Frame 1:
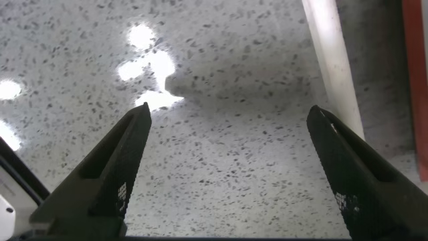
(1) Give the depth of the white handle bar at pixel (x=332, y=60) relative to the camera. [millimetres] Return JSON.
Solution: {"value_mm": 129}
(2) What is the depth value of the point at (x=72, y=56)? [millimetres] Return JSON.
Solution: {"value_mm": 144}
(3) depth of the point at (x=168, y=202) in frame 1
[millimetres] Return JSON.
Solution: {"value_mm": 194}
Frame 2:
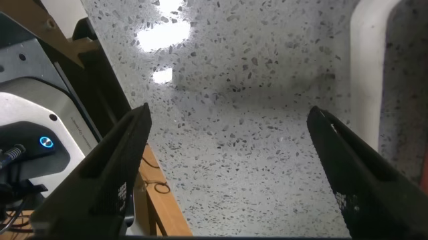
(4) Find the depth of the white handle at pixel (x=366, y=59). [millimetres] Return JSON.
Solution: {"value_mm": 126}
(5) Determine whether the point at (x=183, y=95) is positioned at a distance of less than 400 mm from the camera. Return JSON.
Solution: {"value": true}
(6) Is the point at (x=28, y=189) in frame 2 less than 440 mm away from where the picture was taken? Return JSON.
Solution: {"value": true}
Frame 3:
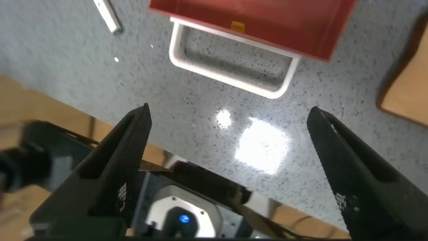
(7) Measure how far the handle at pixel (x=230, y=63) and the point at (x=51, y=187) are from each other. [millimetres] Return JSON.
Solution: {"value_mm": 467}
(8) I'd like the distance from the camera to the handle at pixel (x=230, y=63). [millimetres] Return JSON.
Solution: {"value_mm": 287}
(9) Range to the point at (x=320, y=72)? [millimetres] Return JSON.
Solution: {"value_mm": 259}
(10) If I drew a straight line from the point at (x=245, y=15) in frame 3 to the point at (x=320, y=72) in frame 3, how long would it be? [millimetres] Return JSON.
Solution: {"value_mm": 114}
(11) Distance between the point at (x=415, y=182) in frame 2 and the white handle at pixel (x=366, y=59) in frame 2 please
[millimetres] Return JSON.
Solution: {"value_mm": 112}
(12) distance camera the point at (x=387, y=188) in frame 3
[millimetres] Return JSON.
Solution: {"value_mm": 72}
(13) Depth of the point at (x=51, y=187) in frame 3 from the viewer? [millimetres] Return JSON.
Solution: {"value_mm": 465}
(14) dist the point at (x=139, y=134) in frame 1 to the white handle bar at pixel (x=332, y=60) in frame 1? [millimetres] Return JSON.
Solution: {"value_mm": 119}
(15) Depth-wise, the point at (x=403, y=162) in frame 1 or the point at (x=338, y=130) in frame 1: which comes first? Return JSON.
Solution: {"value": "point at (x=338, y=130) in frame 1"}
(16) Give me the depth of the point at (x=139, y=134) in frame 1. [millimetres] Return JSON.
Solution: {"value_mm": 110}
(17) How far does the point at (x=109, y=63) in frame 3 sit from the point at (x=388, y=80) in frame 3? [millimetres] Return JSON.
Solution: {"value_mm": 374}
